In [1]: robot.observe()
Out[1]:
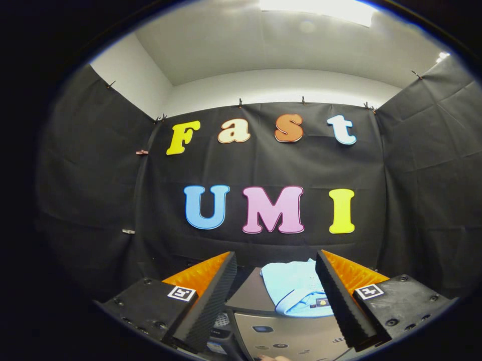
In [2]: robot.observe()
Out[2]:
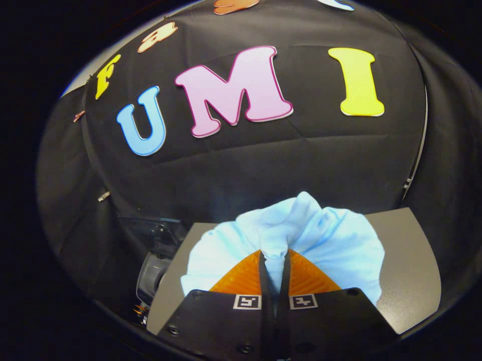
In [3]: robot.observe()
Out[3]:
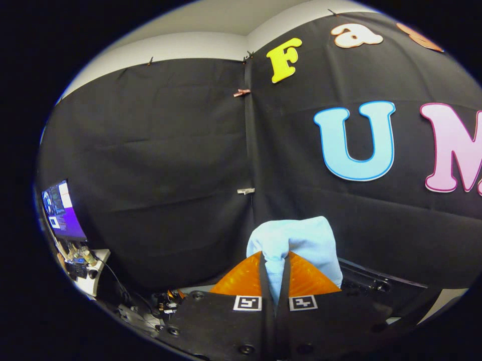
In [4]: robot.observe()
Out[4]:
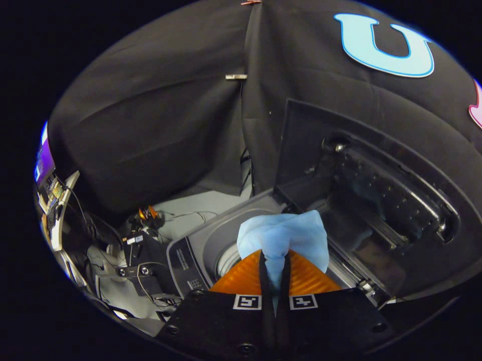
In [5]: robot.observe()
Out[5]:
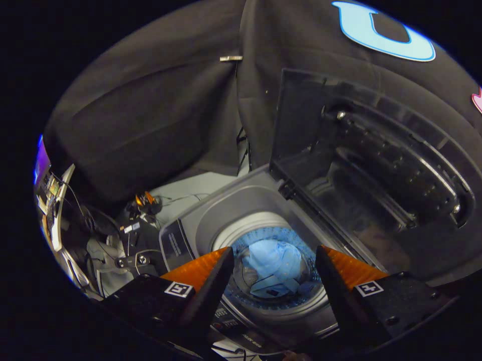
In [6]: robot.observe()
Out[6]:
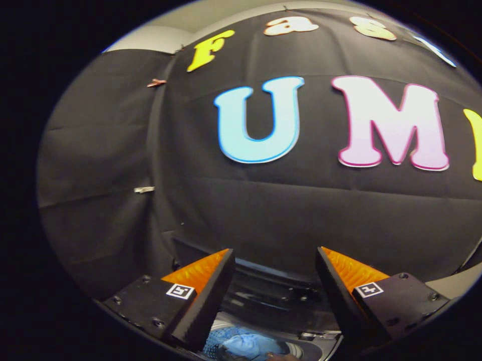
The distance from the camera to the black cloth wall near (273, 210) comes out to 51.3 centimetres.
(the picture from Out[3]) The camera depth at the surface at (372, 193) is 45.3 centimetres.
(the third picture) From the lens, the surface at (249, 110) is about 100.4 centimetres away.
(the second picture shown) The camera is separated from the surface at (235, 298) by 6.5 centimetres.
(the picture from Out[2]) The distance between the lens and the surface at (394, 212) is 16.4 centimetres.
